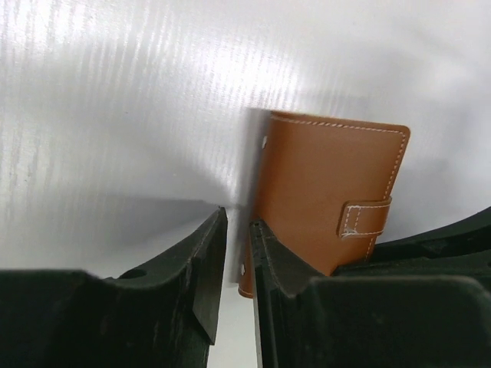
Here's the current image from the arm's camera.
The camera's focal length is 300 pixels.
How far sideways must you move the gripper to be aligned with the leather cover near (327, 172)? 4.6cm to the right
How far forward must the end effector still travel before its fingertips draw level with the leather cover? 1.9cm
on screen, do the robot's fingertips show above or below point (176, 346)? above
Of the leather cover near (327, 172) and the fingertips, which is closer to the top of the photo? the leather cover near (327, 172)
